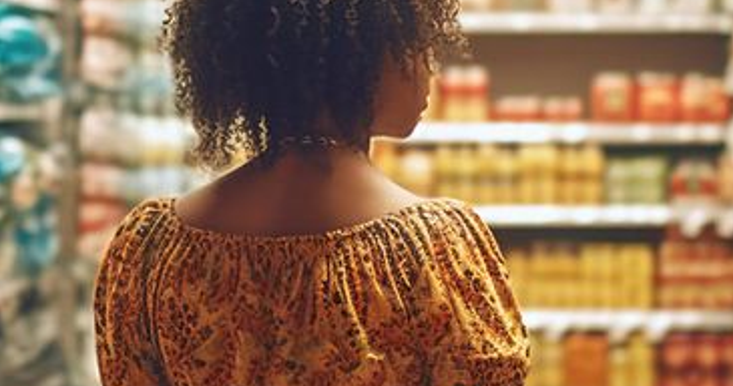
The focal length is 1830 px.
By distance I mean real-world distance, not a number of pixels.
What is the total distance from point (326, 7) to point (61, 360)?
194 inches

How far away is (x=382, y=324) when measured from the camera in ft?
6.80

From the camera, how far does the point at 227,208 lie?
2141mm

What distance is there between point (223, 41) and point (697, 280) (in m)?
5.31

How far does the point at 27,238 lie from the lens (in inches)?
249

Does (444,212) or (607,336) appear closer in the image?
(444,212)

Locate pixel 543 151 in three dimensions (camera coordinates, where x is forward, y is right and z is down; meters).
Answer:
(7.15, 0.68, -0.16)

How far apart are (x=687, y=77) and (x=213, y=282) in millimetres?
5370

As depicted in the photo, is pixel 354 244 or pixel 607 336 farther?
pixel 607 336

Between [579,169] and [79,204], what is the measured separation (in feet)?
6.33

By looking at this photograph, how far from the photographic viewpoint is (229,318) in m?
2.11

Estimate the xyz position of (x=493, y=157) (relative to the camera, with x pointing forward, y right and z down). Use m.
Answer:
(7.13, 0.49, -0.13)

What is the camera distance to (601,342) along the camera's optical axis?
715cm

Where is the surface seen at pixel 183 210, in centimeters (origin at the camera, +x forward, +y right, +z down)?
(217, -22, 2)

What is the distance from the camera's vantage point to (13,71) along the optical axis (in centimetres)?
605

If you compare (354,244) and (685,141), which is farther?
(685,141)

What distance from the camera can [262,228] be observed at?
2.12m

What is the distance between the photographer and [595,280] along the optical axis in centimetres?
718

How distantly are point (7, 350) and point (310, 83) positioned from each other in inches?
167

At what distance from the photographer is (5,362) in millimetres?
6087

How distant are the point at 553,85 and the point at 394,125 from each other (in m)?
5.58
